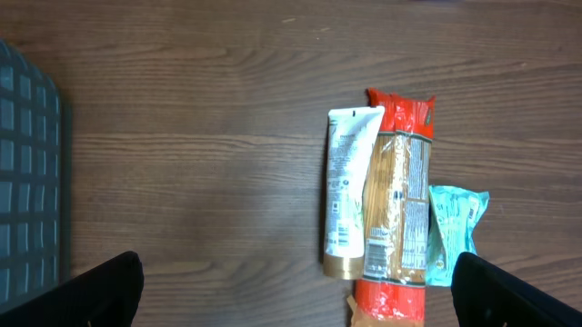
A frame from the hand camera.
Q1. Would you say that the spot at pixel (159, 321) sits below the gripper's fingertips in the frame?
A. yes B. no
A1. A. yes

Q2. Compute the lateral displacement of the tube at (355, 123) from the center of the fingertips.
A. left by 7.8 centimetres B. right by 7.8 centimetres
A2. B. right by 7.8 centimetres

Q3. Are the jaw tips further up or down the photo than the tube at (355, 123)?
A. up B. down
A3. B. down

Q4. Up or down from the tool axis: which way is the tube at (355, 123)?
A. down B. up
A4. A. down

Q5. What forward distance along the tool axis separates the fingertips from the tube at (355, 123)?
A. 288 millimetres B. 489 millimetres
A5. A. 288 millimetres

